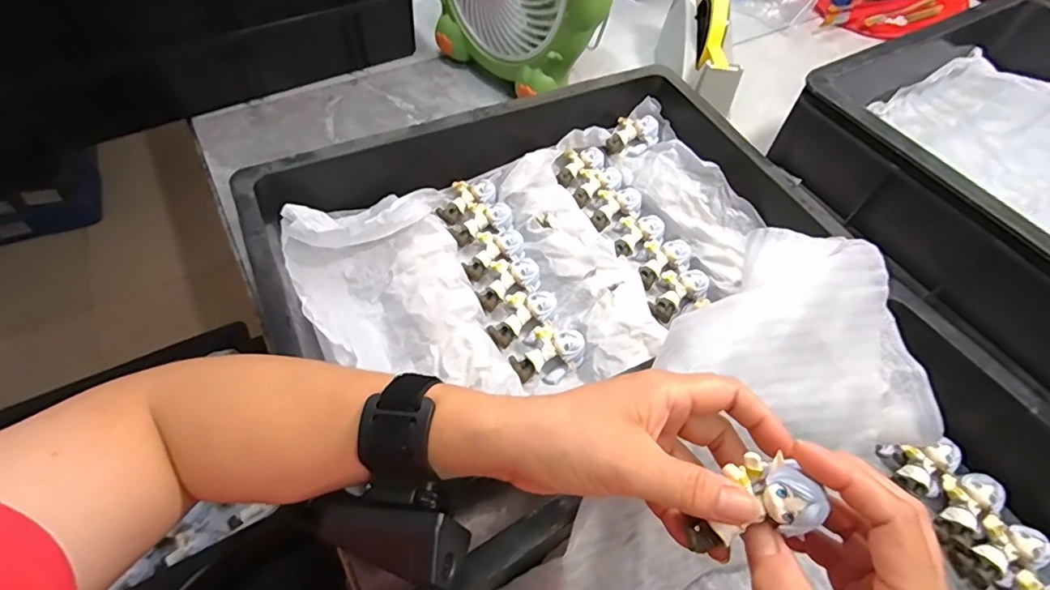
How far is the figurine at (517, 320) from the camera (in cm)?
44.6
